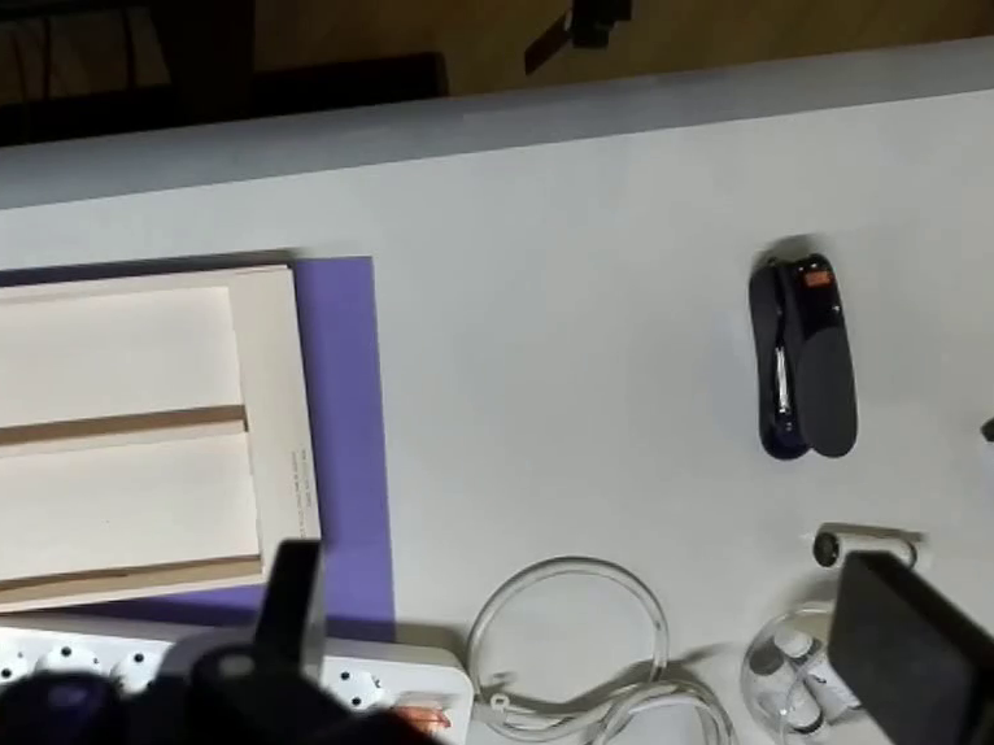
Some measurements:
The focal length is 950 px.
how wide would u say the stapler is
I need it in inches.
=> Approx. 2.2 in.
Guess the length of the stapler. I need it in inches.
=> Approx. 4.5 in.
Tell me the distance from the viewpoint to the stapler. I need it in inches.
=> Approx. 22.8 in.
